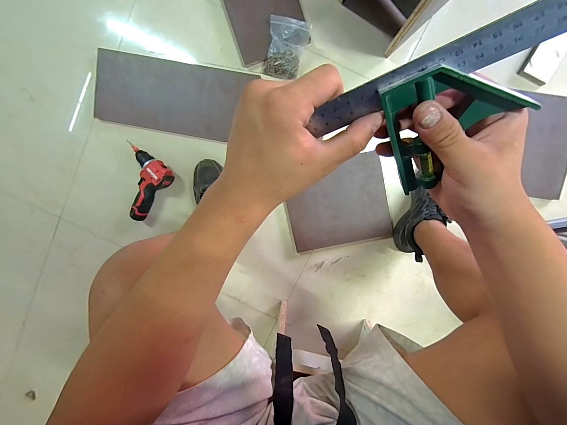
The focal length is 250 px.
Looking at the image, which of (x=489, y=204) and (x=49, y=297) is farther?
(x=49, y=297)

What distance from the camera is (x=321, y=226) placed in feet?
2.577

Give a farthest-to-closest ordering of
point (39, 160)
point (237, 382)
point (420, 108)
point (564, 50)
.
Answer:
point (39, 160), point (564, 50), point (237, 382), point (420, 108)

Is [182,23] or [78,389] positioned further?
[182,23]

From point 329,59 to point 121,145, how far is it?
2.224 feet

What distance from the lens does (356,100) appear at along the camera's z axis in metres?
0.183

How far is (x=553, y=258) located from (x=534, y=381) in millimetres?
121

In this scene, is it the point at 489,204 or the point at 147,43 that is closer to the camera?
the point at 489,204

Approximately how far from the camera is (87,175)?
0.794 metres

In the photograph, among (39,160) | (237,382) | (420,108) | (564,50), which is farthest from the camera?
(39,160)

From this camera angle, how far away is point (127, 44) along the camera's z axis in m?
0.757

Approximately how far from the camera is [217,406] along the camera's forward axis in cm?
31.2

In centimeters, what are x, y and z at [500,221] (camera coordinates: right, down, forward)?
(17.1, 0.7, 19.8)

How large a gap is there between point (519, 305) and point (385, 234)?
1.885 feet

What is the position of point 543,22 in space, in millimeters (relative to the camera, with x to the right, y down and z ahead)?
(150, -110, 145)

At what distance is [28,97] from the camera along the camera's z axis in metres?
0.775

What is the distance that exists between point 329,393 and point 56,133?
103.9 cm

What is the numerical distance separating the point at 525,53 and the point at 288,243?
33.58 inches

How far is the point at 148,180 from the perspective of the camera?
0.754 m

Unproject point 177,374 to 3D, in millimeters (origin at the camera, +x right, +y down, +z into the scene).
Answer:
(-95, 145, 225)

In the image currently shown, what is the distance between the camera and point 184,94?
731 mm

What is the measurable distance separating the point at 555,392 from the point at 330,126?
291mm

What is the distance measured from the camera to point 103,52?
2.440ft
